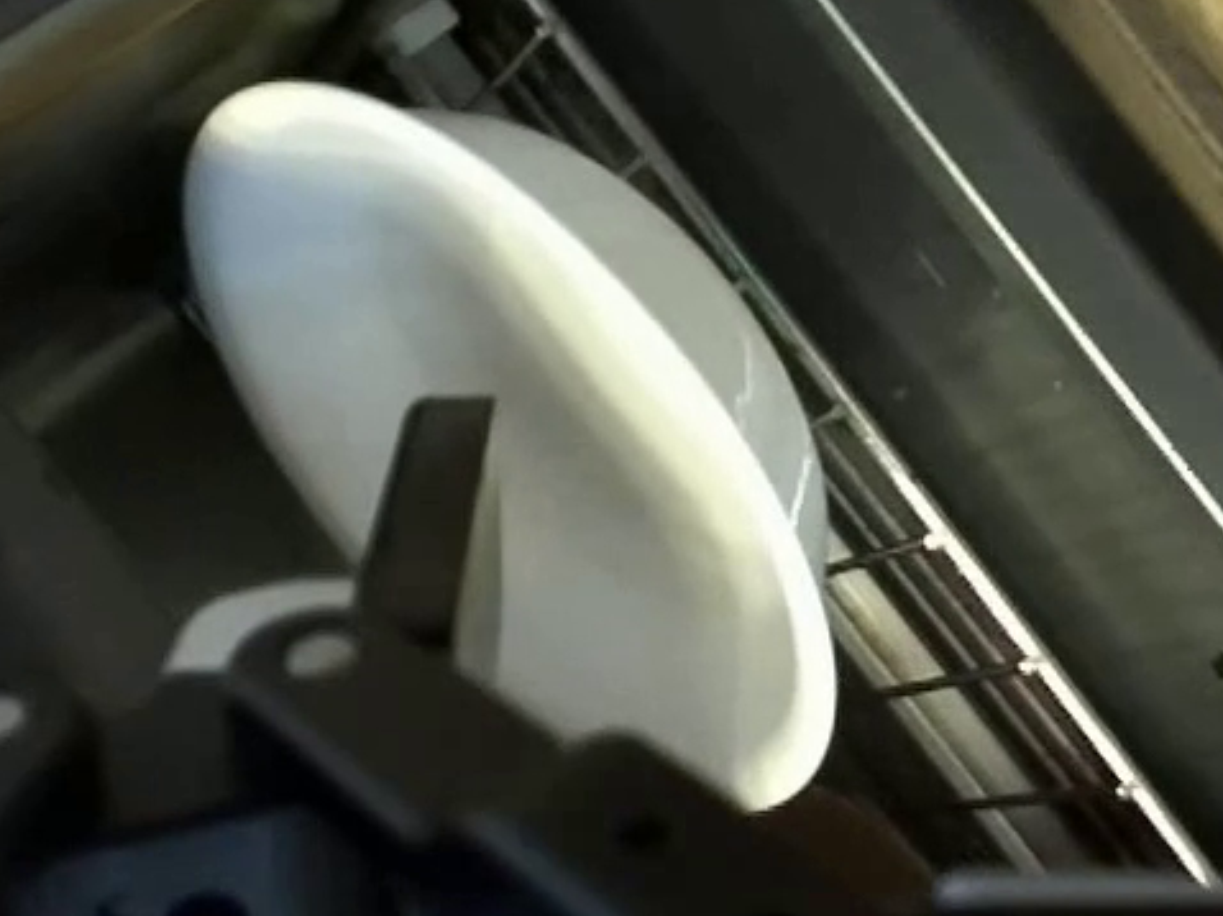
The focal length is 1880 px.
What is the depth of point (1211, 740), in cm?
32.9
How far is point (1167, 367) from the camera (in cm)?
29.8
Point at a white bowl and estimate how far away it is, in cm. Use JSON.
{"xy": [400, 285], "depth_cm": 33.0}
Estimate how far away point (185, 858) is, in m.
0.112
